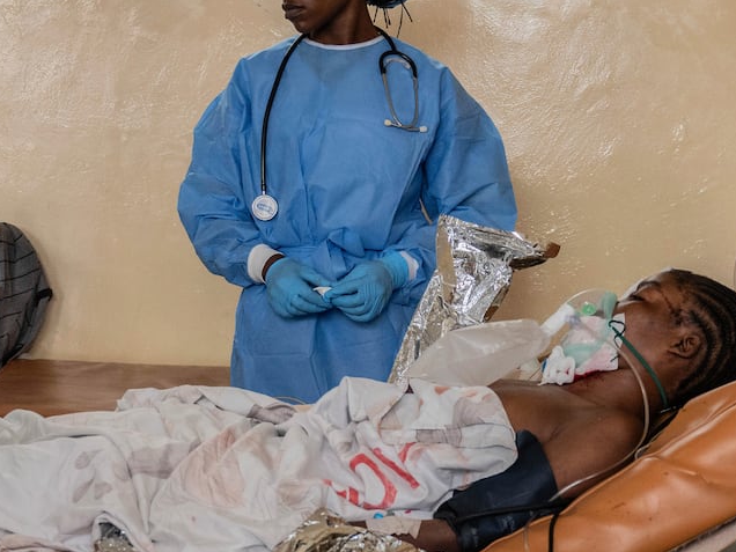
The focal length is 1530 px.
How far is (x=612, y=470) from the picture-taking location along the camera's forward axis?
2.38 m

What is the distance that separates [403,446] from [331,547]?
39 centimetres

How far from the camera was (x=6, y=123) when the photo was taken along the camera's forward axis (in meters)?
3.94

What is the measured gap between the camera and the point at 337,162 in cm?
316

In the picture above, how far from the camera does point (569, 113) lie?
3809 mm

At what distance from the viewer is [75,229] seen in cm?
394

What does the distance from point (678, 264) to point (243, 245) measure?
1217 mm

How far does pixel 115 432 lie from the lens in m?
2.50

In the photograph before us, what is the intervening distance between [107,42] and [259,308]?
3.57ft

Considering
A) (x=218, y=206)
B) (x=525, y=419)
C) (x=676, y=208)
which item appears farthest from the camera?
(x=676, y=208)

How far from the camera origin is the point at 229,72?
390 centimetres

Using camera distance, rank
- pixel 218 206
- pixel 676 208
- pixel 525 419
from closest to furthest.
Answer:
pixel 525 419
pixel 218 206
pixel 676 208

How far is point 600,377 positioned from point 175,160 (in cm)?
168

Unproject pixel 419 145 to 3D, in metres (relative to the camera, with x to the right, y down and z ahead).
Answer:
(0.11, -0.27, 3.17)

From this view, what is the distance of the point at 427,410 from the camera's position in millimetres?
2419

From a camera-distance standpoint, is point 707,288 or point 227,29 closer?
point 707,288

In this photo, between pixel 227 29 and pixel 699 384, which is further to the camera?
pixel 227 29

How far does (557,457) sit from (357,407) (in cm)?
36

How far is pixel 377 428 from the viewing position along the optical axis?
2.45 meters

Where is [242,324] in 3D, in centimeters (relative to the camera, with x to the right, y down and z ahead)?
(-26, 10, 320)

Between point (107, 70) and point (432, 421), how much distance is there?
1.84 m

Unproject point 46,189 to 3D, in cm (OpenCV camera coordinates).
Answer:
(-82, -22, 394)
